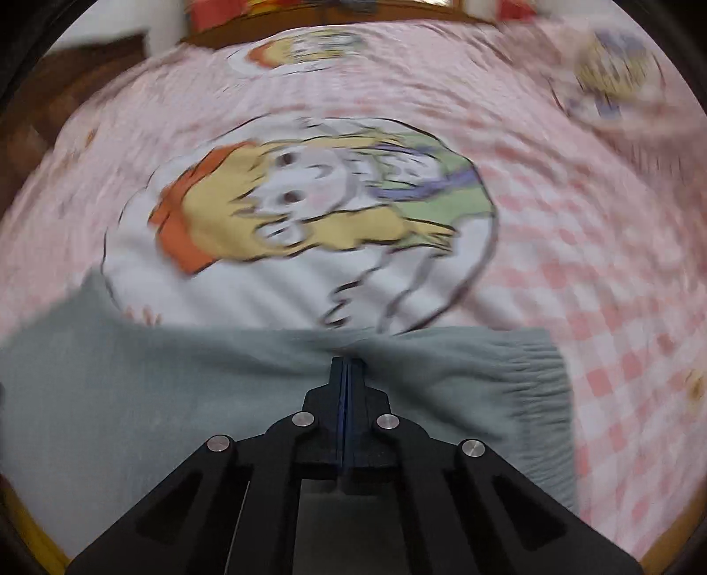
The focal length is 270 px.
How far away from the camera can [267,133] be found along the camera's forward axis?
9.06 inches

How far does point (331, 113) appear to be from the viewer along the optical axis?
0.811 ft

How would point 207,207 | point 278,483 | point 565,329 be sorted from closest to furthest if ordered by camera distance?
point 278,483 < point 565,329 < point 207,207

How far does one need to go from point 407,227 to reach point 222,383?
0.128 meters

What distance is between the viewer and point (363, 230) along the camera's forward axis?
0.503 ft

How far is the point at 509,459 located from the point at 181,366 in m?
0.150

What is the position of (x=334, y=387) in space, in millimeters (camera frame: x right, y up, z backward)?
(-7, -32, -94)

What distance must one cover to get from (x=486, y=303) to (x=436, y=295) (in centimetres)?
2.6

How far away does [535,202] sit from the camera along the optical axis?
0.169 m

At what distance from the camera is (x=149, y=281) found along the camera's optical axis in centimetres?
13.9

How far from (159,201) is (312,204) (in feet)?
0.514

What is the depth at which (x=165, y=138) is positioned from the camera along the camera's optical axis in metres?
0.263

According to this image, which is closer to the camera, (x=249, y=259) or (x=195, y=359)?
(x=195, y=359)

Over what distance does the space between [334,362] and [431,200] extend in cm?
12.4

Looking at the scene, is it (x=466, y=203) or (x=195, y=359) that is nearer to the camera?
(x=195, y=359)

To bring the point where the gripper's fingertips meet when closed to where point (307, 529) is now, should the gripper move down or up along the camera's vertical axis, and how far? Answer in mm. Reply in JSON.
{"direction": "down", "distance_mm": 51}

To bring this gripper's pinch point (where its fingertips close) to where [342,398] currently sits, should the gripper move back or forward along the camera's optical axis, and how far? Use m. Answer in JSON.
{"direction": "back", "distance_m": 0.041}

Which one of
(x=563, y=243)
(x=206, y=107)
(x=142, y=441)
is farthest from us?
(x=206, y=107)

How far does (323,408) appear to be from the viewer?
0.274 feet

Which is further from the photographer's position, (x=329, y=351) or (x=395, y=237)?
(x=395, y=237)

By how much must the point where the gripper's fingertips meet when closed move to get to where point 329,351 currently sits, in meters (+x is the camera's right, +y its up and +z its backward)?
(-0.011, 0.014, 0.018)

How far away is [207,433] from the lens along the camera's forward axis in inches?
3.65

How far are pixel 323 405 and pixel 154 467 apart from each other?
3.62 inches

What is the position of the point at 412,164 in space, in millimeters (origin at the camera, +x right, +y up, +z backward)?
(45, 103, -190)

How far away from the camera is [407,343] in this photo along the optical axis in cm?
10.8

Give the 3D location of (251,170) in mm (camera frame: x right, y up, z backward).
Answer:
(-85, 104, -195)

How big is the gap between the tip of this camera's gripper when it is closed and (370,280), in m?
0.046
